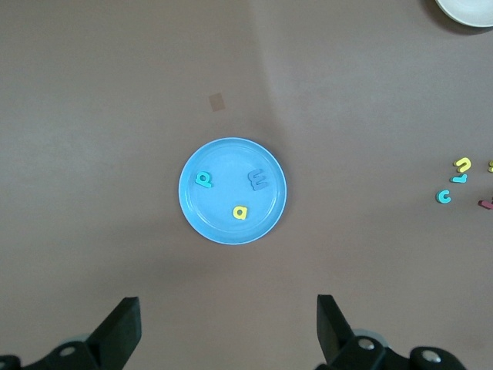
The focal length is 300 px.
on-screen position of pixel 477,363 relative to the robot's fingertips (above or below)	Below.
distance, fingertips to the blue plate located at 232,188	407 millimeters.
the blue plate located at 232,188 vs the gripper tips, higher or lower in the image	Higher.
